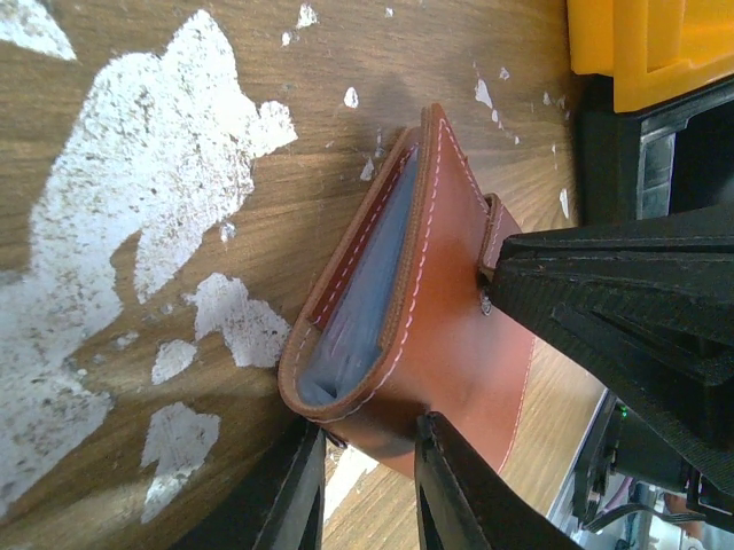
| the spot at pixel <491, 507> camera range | 5.7 cm. |
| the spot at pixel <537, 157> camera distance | 19.3 cm. |
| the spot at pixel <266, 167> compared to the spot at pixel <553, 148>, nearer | The spot at pixel <266, 167>. |
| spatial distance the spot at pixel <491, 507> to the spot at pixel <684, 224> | 7.5 cm. |
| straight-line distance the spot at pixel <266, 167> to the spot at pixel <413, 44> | 5.8 cm. |
